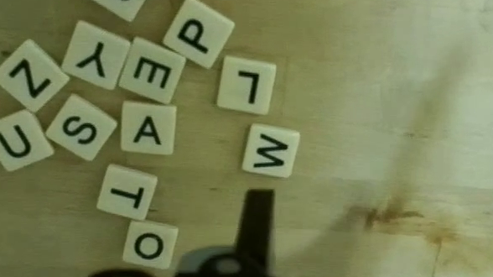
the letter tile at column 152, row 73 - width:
1.9 cm
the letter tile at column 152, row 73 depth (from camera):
21.5 cm
